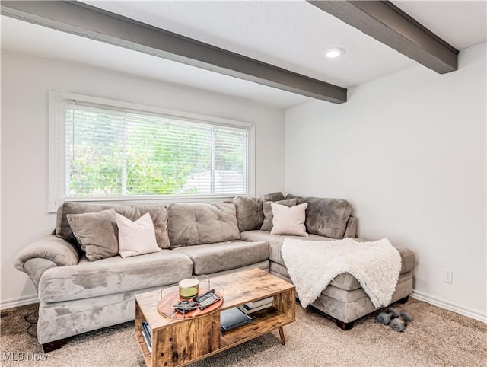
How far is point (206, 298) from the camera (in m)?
1.583
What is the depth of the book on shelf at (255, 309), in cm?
189.0
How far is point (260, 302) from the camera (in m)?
1.888
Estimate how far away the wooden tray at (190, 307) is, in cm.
150.8
